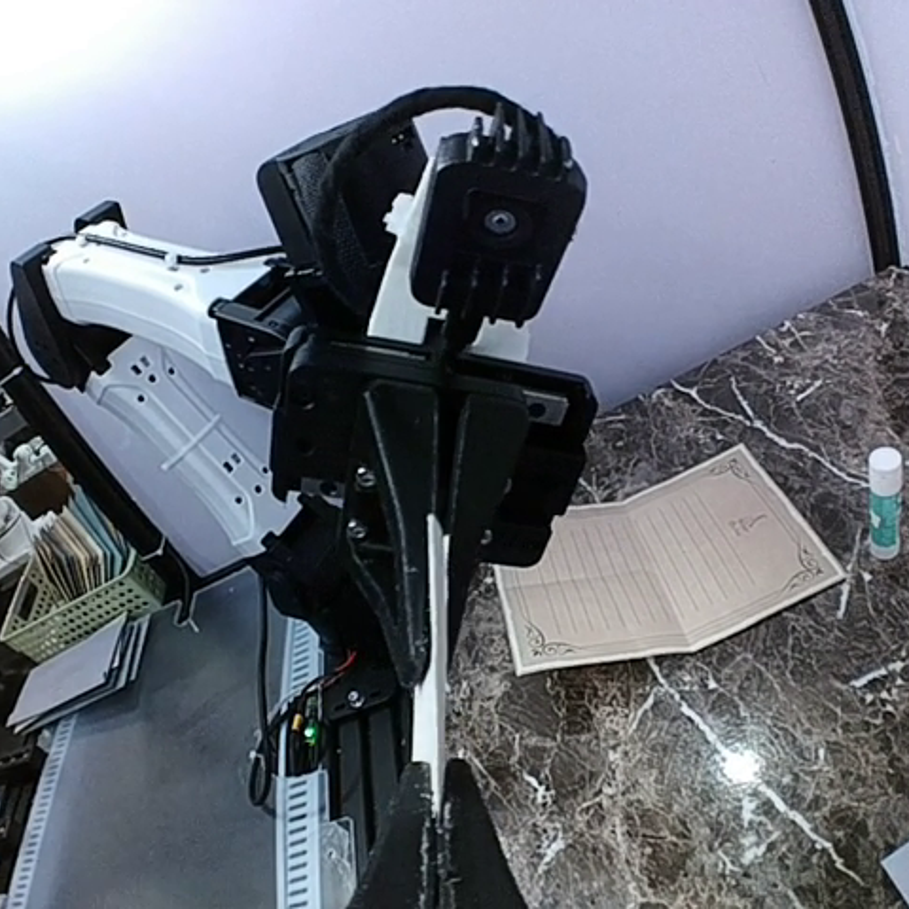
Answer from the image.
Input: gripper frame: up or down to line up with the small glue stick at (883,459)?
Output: down
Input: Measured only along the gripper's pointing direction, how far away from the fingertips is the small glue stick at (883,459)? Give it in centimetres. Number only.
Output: 25.8
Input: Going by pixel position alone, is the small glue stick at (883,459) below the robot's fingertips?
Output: no
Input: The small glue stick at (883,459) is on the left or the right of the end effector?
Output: right
